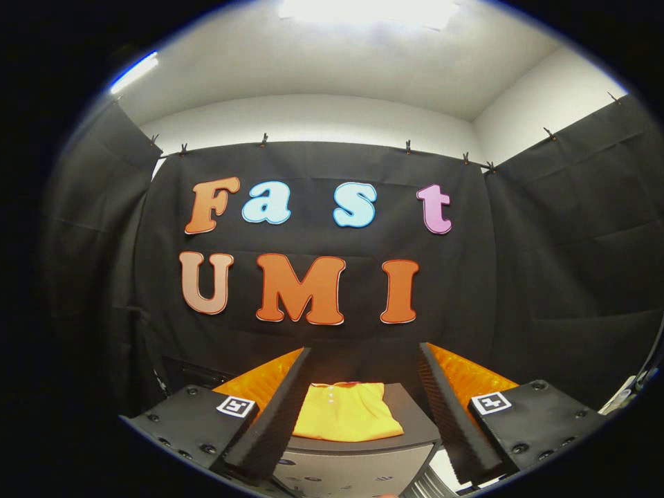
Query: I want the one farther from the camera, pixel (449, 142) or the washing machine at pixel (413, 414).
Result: Pixel (449, 142) is farther.
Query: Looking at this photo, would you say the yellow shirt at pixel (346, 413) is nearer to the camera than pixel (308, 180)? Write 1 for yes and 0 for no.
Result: 1
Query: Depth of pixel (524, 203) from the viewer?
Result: Depth: 34.7 inches.
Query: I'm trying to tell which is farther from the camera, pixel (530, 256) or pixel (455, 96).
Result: That would be pixel (455, 96).
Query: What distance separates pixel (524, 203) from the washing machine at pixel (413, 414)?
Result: Roughly 49.3 inches.
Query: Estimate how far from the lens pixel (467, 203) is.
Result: It's roughly 44.9 inches from the lens.
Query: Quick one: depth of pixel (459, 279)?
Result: About 40.2 inches.
